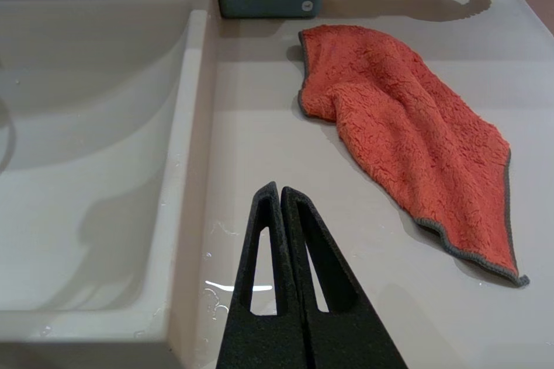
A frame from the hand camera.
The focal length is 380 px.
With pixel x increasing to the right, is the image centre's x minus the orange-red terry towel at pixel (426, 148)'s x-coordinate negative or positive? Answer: negative
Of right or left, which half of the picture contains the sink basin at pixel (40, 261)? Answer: left
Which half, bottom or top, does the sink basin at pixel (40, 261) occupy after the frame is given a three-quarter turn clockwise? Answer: bottom
